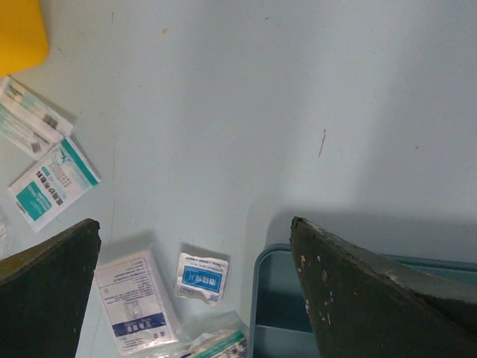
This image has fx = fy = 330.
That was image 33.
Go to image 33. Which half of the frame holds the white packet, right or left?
left
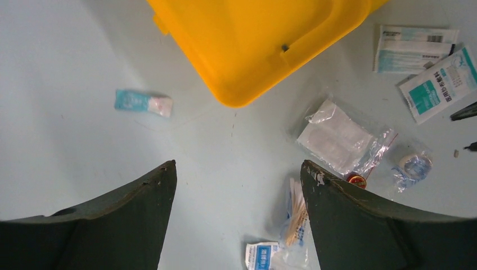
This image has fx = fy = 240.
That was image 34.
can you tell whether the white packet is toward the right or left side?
right
